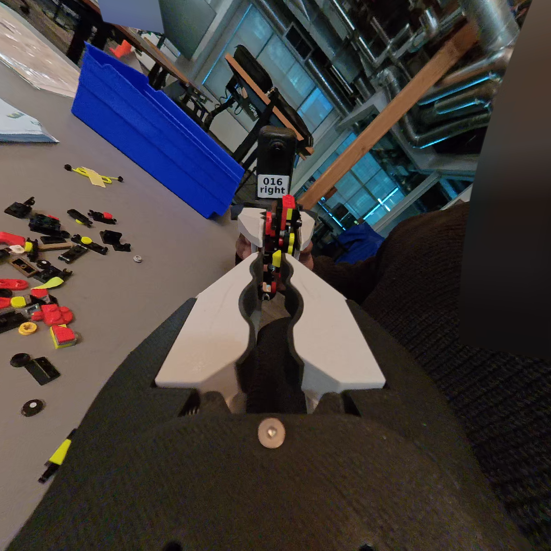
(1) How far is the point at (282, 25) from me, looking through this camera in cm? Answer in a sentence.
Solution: The camera sees the point at (282, 25) at a depth of 485.2 centimeters.
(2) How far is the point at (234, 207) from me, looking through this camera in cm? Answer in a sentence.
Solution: The camera sees the point at (234, 207) at a depth of 25.0 centimeters.
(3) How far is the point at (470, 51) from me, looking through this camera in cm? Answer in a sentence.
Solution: The camera sees the point at (470, 51) at a depth of 225.7 centimeters.
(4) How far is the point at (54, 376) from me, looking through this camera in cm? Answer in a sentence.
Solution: The camera sees the point at (54, 376) at a depth of 14.1 centimeters.
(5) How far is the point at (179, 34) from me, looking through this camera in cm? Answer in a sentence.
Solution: The camera sees the point at (179, 34) at a depth of 447.6 centimeters.
